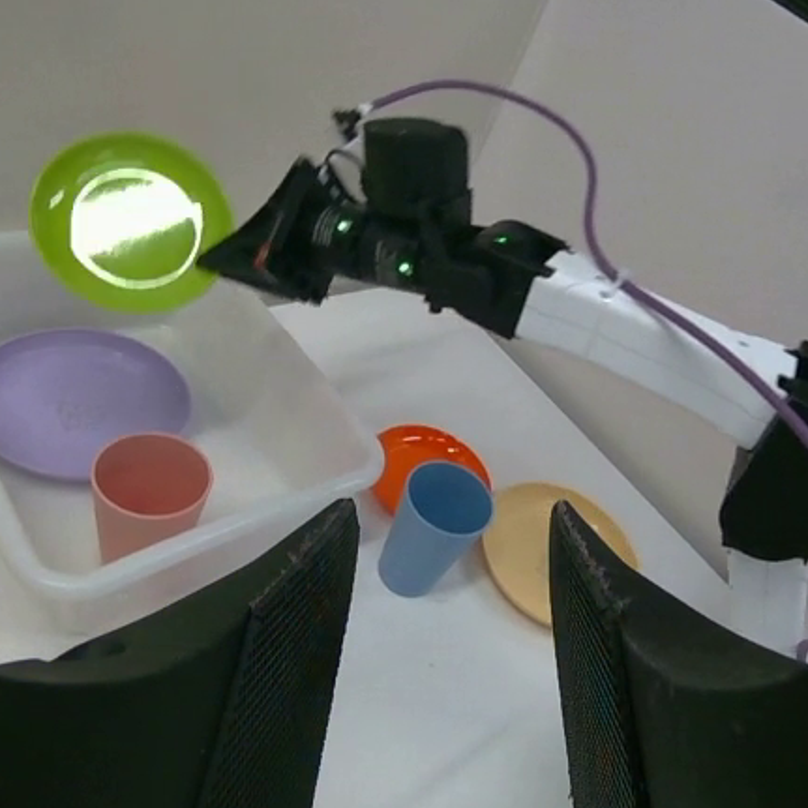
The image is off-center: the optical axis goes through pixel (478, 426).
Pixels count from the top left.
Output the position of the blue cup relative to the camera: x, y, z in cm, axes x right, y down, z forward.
(-3.0, 7.6, 71.8)
